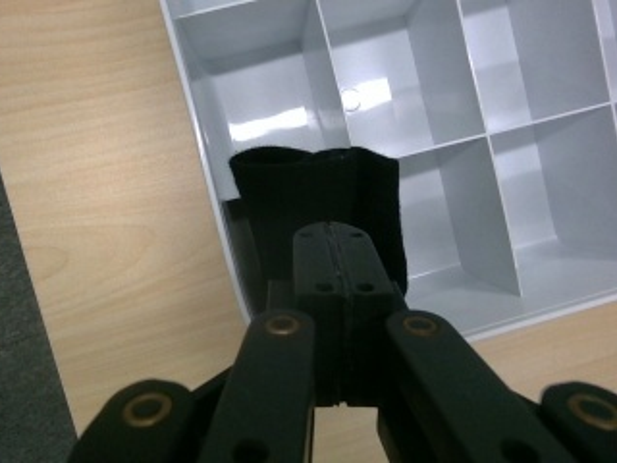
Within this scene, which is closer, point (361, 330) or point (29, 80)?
point (361, 330)

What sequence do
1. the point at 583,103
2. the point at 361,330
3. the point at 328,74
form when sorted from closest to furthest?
the point at 361,330
the point at 328,74
the point at 583,103

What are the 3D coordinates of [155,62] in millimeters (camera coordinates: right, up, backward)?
(-83, 92, -223)

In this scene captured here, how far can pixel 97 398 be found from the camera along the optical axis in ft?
0.754

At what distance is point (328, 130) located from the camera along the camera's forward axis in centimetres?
21.8

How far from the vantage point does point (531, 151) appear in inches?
9.90

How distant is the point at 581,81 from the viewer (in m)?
0.210

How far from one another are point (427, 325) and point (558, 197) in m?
0.215

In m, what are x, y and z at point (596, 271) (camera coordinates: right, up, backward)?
(0.138, -0.019, -0.207)

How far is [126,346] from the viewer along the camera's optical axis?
0.755ft

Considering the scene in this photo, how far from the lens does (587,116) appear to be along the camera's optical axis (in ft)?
0.693

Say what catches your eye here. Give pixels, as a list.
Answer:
- grey plastic compartment tray (496, 145)
- black cloth (317, 197)

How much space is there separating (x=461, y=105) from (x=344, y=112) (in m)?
0.062

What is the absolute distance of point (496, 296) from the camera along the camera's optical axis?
0.667 ft

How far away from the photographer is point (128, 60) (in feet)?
0.723

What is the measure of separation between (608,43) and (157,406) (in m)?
0.314

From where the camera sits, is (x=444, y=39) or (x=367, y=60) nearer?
(x=444, y=39)

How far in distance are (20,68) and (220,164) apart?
129 millimetres
